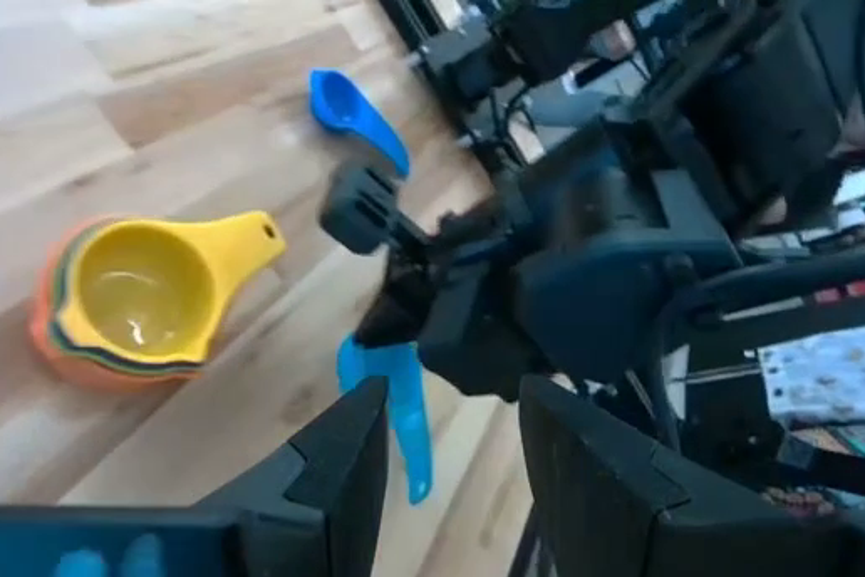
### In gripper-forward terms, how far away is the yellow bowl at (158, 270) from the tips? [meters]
About 0.181m

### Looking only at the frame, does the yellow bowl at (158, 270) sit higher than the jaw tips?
Yes

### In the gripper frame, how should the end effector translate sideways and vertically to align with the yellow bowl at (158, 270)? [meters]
Left by 0.146m; down by 0.025m

